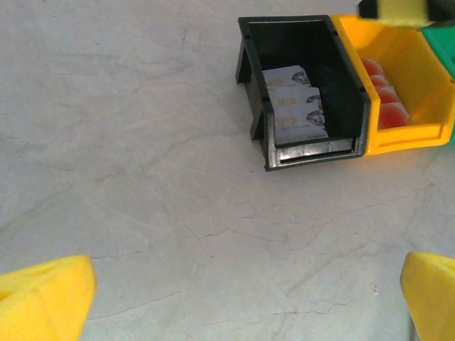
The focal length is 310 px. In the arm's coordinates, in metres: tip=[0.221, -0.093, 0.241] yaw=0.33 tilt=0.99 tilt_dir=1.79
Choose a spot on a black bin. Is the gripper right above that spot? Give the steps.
Black bin: at (254, 83)
Spot straight below the gripper: (207, 312)
Gap right in the image ≈ 0.035 m
Gap up in the image ≈ 0.225 m
Image right, in the arm's axes = (cos(yaw), sin(yaw)) = (cos(0.33), sin(0.33)) = (0.946, 0.324)
Image up, in the arm's axes = (-sin(yaw), cos(yaw)) = (-0.324, 0.946)
Move = gap right × image right + gap up × image up = 0.035 × (0.946, 0.324) + 0.225 × (-0.324, 0.946) = (-0.040, 0.224) m
New position = tip + move = (0.221, -0.093) + (-0.040, 0.224) = (0.181, 0.131) m
Length of the move = √((-0.040)² + 0.224²) = 0.228 m
Lined up (within 0.02 m)? 0.228 ≥ 0.02, so no
